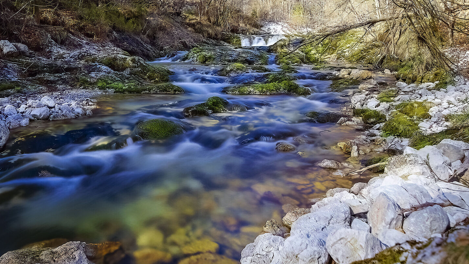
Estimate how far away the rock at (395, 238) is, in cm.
190.2
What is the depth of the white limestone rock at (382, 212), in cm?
205.0
